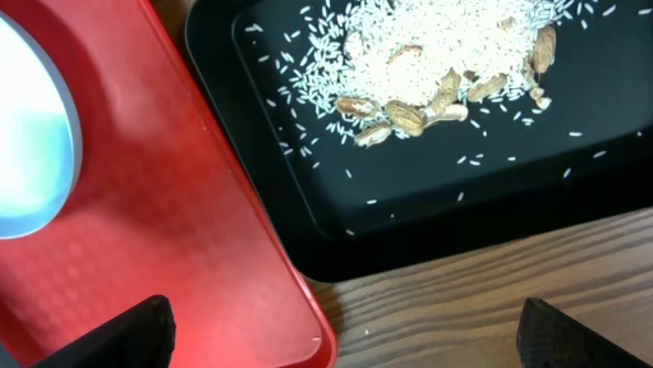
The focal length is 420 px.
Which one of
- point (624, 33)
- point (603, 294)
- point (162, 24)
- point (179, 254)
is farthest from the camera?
point (179, 254)

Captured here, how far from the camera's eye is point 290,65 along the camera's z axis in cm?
25.6

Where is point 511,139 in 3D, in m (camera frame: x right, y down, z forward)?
(0.114, -0.027, 0.249)

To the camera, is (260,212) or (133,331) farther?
(260,212)

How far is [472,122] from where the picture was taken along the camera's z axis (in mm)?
249

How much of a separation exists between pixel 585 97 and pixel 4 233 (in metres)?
0.43

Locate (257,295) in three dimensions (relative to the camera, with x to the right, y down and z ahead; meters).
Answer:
(-0.054, 0.088, 0.334)

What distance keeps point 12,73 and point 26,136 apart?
0.149 feet

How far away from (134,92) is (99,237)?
0.13 m

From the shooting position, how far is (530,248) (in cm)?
27.8

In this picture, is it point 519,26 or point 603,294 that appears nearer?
point 519,26

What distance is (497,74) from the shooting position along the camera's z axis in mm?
232

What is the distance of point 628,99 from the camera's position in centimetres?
22.8

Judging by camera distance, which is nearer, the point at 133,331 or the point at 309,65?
the point at 133,331

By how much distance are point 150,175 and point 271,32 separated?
140 millimetres

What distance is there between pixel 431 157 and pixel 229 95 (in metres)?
0.13

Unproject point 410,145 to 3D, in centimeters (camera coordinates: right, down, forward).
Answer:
(5.4, -2.5, 26.2)

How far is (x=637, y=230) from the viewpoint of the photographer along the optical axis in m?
0.26

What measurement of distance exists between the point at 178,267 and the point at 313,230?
0.12 m

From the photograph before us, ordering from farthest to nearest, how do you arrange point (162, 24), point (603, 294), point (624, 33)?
point (603, 294) → point (162, 24) → point (624, 33)

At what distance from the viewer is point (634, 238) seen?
0.857ft

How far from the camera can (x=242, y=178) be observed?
28.9 cm

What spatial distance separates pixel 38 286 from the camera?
1.225ft
